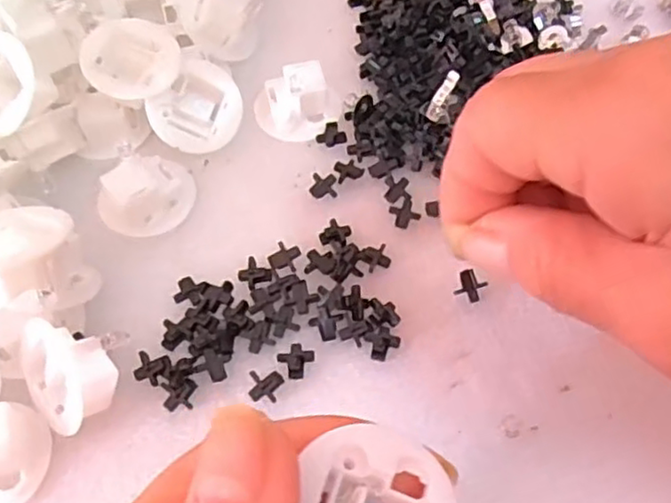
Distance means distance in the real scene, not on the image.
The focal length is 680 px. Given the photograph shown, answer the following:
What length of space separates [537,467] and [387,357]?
0.05 m

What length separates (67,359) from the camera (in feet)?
0.62

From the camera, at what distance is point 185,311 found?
214 millimetres

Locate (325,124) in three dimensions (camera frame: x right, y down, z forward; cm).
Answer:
(-0.4, -4.7, 25.2)

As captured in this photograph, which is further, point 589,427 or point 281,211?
point 281,211

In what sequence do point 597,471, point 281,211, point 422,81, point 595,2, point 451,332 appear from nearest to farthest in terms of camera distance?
1. point 597,471
2. point 451,332
3. point 281,211
4. point 422,81
5. point 595,2

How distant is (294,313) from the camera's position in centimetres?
21.2

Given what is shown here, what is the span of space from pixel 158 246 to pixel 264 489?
0.444 feet

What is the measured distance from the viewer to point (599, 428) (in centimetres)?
19.2

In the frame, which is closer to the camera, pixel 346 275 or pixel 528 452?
pixel 528 452

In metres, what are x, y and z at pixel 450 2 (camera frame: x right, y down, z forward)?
(0.047, -0.102, 0.275)

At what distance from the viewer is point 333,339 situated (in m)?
0.21

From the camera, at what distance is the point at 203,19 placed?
0.27 m

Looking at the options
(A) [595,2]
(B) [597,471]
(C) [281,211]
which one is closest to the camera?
(B) [597,471]

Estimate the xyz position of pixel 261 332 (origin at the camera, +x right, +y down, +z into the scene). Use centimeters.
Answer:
(-2.3, 2.5, 21.0)

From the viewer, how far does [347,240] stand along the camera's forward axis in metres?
0.23

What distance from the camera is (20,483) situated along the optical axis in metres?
0.19

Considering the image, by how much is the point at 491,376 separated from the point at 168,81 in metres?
0.15

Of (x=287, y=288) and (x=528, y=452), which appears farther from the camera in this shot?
(x=287, y=288)

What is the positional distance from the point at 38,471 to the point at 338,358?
0.09m

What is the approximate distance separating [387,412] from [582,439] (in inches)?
2.23

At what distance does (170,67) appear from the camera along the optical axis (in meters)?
0.24

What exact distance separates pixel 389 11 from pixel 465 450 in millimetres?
181
